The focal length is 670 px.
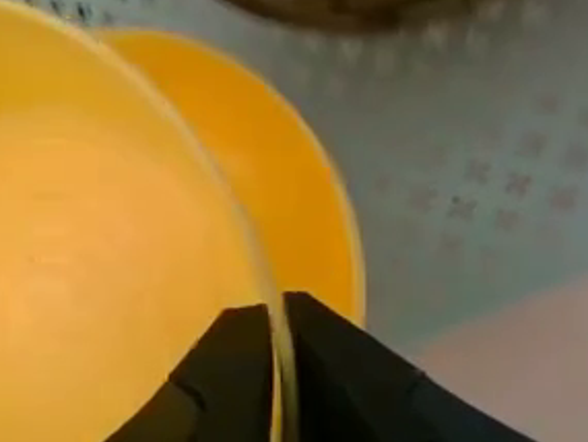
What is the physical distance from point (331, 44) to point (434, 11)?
6.4 centimetres

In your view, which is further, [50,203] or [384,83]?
[384,83]

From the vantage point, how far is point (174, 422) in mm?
65

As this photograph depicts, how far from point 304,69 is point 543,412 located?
7.88 inches

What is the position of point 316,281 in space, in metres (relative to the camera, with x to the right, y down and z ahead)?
(0.004, 0.013, 0.142)

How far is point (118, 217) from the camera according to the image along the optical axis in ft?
0.406

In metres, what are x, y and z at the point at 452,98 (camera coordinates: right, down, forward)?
(0.043, -0.034, 0.192)

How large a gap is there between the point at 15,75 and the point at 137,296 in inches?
1.84

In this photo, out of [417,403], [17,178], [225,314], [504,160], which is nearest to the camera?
[417,403]

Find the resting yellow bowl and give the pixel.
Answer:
(260, 172)

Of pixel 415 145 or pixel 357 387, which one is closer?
pixel 357 387

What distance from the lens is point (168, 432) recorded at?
0.063 m

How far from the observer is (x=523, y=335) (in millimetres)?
315

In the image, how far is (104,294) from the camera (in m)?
0.127

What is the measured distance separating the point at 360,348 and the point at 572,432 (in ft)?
0.857

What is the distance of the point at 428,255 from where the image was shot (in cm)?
19.1

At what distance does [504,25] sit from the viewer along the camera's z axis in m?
0.191

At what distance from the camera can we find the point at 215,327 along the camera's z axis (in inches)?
3.60
